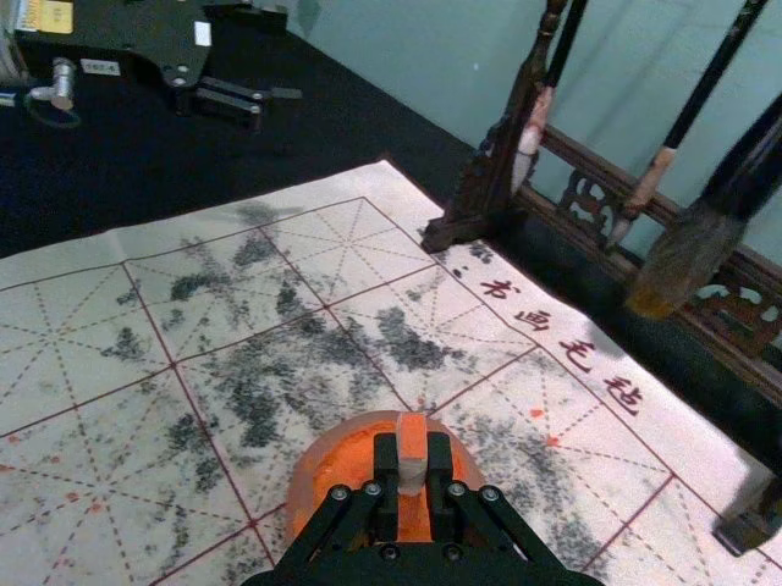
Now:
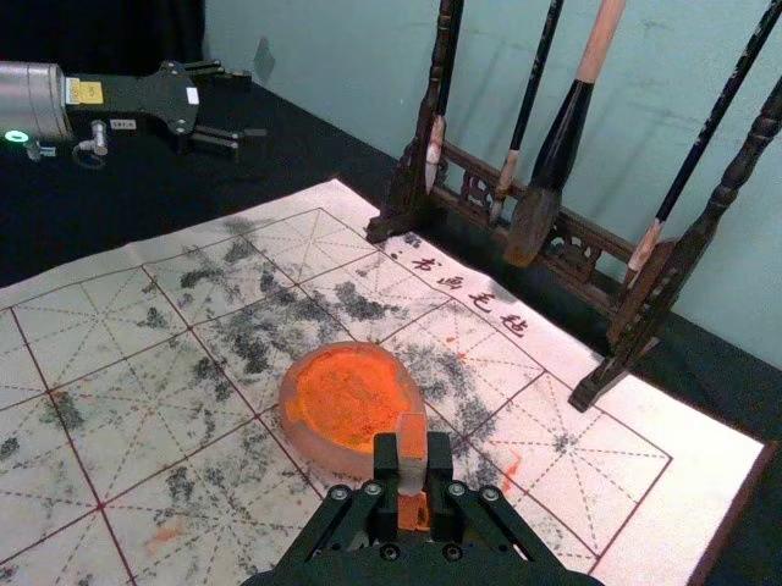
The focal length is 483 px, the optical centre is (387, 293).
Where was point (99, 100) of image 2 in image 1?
[66, 29]
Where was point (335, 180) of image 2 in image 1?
[385, 162]
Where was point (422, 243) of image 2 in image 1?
[493, 257]
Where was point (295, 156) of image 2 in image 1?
[335, 127]
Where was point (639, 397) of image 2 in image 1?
out of view
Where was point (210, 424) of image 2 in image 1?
[182, 532]
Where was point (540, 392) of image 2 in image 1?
[670, 513]
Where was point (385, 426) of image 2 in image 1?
hidden
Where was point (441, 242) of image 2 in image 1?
[518, 257]
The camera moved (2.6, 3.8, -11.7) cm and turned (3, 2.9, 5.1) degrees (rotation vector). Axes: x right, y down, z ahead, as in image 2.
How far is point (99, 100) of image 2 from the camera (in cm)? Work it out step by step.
In image 1: (66, 29)
Lens distortion: small
With the camera's turn undone = (66, 29) rotated by (-3, -2.9, -5.1) degrees = (17, 83)
Disparity in x = 17 - 99 = -82 px
Pixels from centre = 17 - 387 = -370 px
Depth = (focal length * move right - pixels from centre * move ahead) / disparity = (483 * 2.6 - (-370) * (-11.7)) / (-82) = (1255.8 - 4329) / (-82) = -3073.2 / (-82) = 37.5 cm
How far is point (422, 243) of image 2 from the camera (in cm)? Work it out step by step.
In image 1: (493, 257)
Lens distortion: small
With the camera's turn undone = (493, 257) rotated by (-3, -2.9, -5.1) degrees = (465, 274)
Disparity in x = 465 - 422 = 43 px
Pixels from centre = 465 - 387 = 78 px
Depth = (focal length * move right - pixels from centre * move ahead) / disparity = (483 * 2.6 - 78 * (-11.7)) / 43 = (1255.8 - (-912.6)) / 43 = 2168.4 / 43 = 50.4 cm
